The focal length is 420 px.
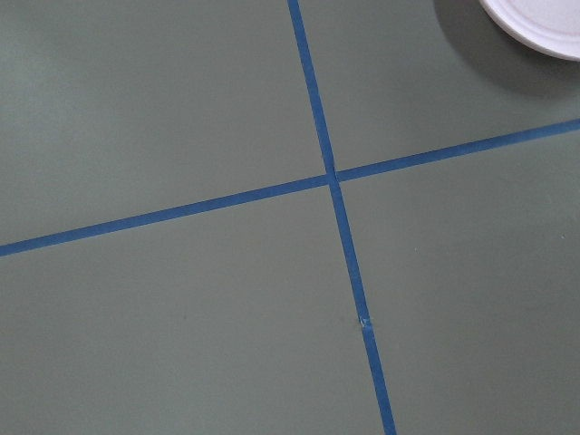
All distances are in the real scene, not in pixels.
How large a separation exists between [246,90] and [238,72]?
1.9 centimetres

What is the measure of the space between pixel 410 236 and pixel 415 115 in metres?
0.113

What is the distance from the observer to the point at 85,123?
40.8 centimetres

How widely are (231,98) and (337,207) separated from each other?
0.145m

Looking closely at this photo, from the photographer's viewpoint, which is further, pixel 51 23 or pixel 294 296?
pixel 51 23

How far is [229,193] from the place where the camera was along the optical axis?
398 mm

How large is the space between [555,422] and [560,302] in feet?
0.349

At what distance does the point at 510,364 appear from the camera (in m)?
0.377

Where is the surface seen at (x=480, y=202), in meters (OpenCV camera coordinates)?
(0.175, -0.016, 0.387)

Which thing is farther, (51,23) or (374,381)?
(51,23)

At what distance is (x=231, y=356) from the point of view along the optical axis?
15.24 inches

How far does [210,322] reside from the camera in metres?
0.390

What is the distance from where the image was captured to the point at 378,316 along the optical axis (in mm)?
384

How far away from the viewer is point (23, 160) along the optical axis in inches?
16.07

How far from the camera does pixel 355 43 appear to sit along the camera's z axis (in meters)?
0.402

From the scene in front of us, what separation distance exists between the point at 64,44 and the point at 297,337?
1.193 ft

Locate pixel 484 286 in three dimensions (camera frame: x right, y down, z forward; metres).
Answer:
(0.176, 0.061, 0.382)

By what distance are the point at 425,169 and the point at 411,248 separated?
7.4 cm

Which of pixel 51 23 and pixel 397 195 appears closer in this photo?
pixel 397 195

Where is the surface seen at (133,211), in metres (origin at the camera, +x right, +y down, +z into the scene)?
(-0.149, -0.008, 0.400)

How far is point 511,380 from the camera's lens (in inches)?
14.79
